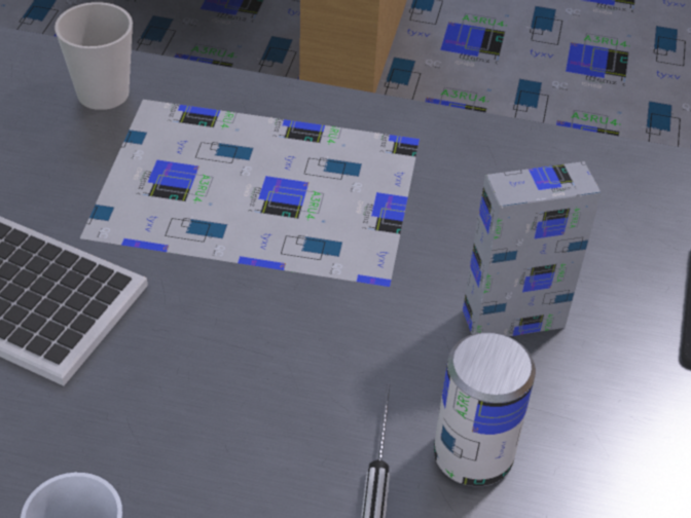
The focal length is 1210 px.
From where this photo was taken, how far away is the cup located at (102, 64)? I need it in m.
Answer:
1.22 m.
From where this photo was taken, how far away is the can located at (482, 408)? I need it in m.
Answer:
0.89 m.
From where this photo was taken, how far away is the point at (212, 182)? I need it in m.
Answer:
1.20 m.
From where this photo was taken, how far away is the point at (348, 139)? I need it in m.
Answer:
1.25 m.
